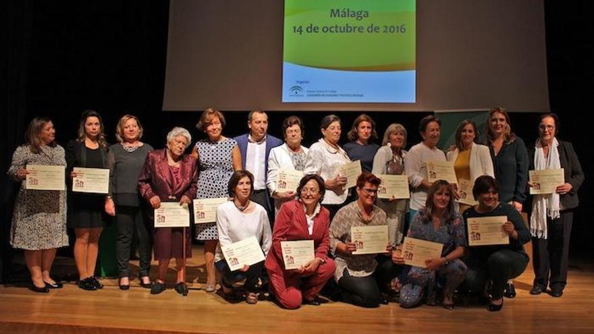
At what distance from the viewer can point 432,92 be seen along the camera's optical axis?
227 inches

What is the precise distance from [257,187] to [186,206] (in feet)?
2.02

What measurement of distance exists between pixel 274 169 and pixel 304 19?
7.21 feet

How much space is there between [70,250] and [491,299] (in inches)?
177

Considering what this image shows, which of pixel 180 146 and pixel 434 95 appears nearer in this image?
pixel 180 146

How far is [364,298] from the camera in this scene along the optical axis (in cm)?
401

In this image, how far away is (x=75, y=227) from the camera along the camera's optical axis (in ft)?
14.6

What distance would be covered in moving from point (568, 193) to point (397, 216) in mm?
1466

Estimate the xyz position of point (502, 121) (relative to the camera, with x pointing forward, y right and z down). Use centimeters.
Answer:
(450, 170, -37)

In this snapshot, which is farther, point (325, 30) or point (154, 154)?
point (325, 30)

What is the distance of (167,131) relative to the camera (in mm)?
6672

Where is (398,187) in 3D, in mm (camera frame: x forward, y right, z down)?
(4297, 800, 159)

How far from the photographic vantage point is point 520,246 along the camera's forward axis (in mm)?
4160

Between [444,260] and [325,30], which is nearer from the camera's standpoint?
[444,260]

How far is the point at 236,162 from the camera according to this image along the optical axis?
14.6 ft

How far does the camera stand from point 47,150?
4422 mm

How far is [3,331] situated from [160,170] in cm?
157

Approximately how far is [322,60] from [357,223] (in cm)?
236

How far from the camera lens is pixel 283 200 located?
442 cm

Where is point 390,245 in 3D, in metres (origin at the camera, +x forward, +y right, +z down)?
(4.17, 0.71, 0.60)

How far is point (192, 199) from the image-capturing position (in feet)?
14.6
